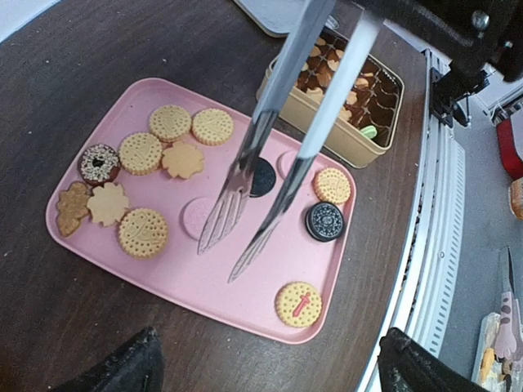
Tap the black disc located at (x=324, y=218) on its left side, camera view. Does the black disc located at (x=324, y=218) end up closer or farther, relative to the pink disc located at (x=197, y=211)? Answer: farther
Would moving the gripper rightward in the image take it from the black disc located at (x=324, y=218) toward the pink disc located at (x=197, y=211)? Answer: no
